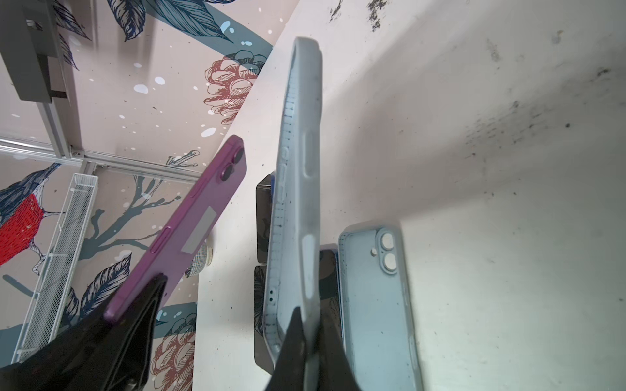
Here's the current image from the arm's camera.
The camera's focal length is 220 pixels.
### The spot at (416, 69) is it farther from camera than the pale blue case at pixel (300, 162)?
Yep

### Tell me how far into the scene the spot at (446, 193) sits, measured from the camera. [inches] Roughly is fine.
7 in

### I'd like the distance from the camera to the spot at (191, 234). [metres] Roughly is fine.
0.18 m

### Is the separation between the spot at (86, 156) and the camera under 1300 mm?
Yep

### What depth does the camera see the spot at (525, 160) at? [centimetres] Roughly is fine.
14 cm

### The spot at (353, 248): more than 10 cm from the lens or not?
Yep

